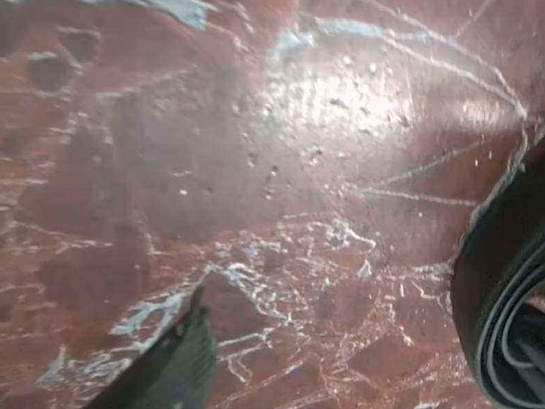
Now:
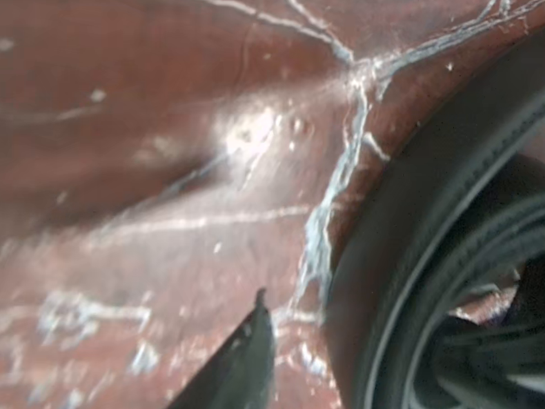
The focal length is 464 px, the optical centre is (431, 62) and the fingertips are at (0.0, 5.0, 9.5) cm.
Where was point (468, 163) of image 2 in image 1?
out of view
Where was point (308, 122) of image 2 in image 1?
[489, 150]
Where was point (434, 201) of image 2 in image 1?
out of view
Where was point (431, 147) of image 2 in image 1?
out of view
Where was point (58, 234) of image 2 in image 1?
[348, 186]
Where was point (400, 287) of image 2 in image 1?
[516, 269]
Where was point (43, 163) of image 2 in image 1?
[354, 146]
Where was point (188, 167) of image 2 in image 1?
[419, 163]
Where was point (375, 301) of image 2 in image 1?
[496, 274]
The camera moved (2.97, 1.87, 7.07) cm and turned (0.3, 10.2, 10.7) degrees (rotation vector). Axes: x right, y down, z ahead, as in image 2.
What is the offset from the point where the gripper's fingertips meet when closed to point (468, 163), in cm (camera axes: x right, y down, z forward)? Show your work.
Same point in image 1: out of view, so can't triangulate
Depth: about 12.9 cm
Right of the camera: about 1.0 cm
Down from the camera: about 2.6 cm
Offset = (right, down, depth) - fingertips = (1.0, 2.6, 12.9) - (0.0, 5.0, 9.5) = (1.0, -2.4, 3.4) cm
Between the fingers? no
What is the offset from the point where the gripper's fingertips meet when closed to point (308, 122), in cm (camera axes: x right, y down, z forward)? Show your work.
Same point in image 1: (489, 150)
Lens distortion: small
Corrected for the turn = (489, 150) rotated by (-0.3, -10.2, -10.7) degrees = (422, 147)
Parallax in x = 422 - 308 = 114 px
Pixels from centre = 422 - 431 = -9 px
Depth = (focal length * move right - pixels from centre * move ahead) / parallax = (464 * 2.97 - (-9) * 7.07) / 114 = (1378.08 - (-63.63)) / 114 = 1441.71 / 114 = 12.6 cm
Right of the camera = (x - centre x) * depth / focal length = (308 - 431) * 12.6 / 464 = -3.3 cm
Down from the camera = (y - centre y) * depth / focal length = (122 - 62) * 12.6 / 464 = 1.6 cm
Offset = (right, down, depth) - fingertips = (-3.3, 1.6, 12.6) - (0.0, 5.0, 9.5) = (-3.3, -3.4, 3.1) cm
Between the fingers? no
